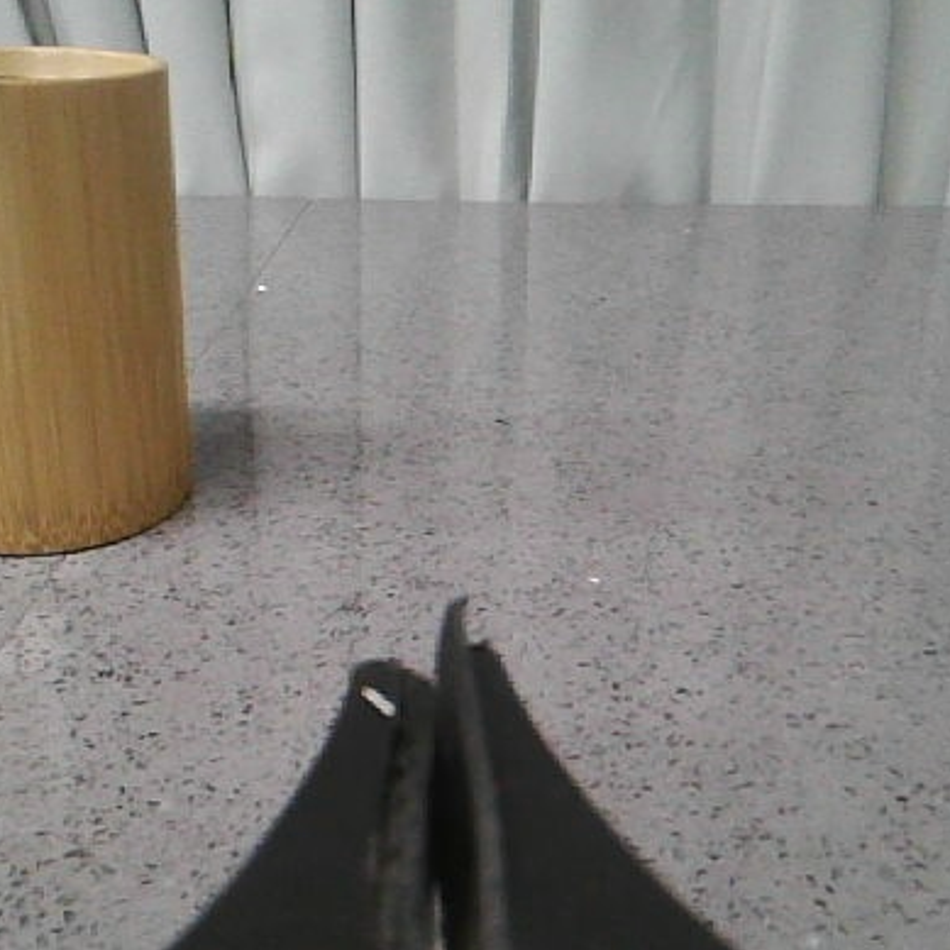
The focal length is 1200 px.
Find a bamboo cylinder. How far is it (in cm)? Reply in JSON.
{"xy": [23, 296], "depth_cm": 31.1}
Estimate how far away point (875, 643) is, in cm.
30.0
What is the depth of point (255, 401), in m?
0.449
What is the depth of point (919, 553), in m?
0.342
